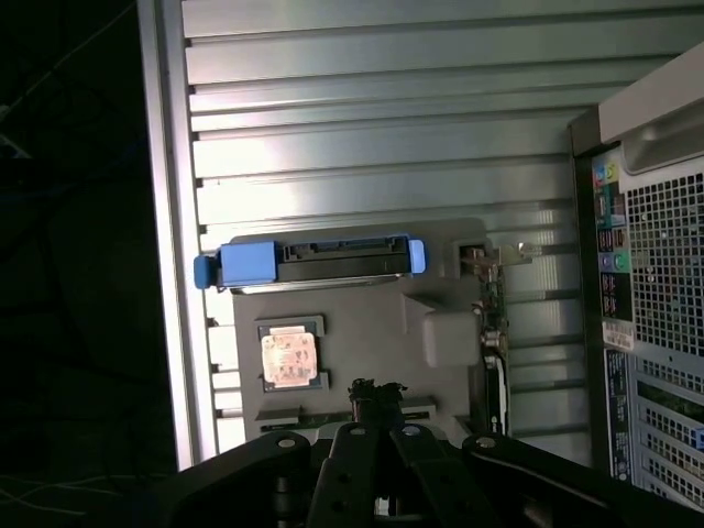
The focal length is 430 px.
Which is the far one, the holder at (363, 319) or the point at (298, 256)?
holder at (363, 319)
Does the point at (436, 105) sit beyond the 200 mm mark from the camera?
Yes
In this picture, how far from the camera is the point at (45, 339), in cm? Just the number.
117.8
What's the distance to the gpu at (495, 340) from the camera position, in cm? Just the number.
30.0
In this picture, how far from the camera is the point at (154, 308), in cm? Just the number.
116.6
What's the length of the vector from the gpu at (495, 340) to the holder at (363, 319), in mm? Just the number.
111
